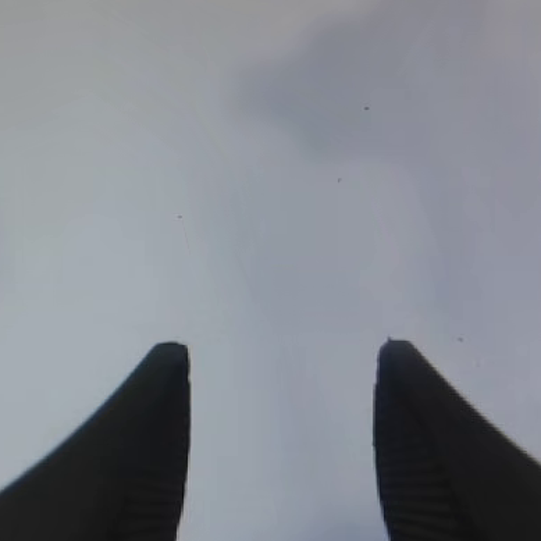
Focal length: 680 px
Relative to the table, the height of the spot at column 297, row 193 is 0.0 centimeters.
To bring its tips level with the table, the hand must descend 21.2 centimeters.
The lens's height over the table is 33.3 centimeters.
